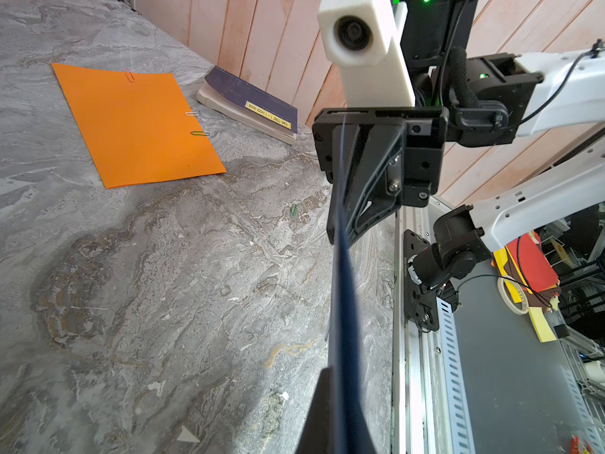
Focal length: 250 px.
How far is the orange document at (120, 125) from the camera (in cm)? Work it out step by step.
Physical size ≈ 16.2 cm
Edge pixels: (85, 141), (184, 97)
Size in the image = √((184 - 85)² + (141 - 97)²) = 108 px
Depth = focal length × physical size / size in the image = 250 × 16.2 / 108 = 37.5 cm
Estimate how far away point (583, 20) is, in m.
0.449
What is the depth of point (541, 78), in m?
0.229
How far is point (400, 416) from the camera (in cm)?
32.4
